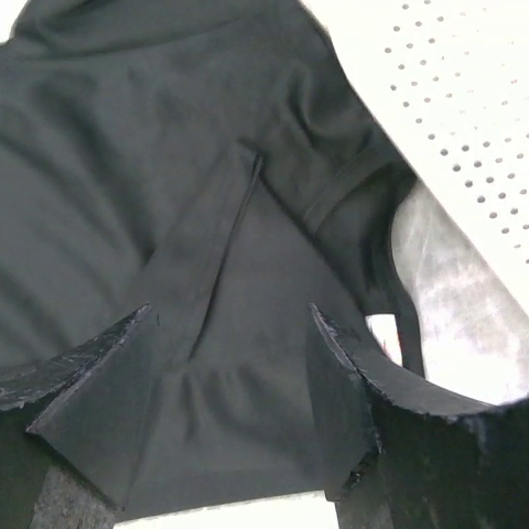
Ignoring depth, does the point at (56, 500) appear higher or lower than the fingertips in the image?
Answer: Lower
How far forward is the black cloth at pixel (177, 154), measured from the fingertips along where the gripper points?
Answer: Approx. 13.5 centimetres
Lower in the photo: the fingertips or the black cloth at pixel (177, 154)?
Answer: The fingertips
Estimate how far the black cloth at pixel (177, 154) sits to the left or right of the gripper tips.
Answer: 3.6 centimetres left
